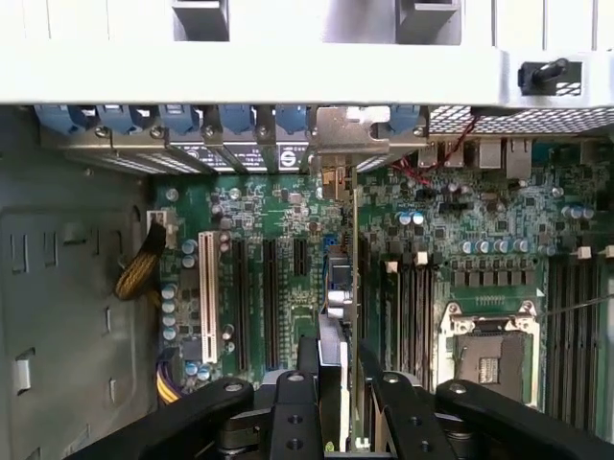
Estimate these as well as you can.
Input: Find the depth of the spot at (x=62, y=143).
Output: 14.2 cm
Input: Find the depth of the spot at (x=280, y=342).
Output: 26.2 cm
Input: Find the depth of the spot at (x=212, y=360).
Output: 24.6 cm
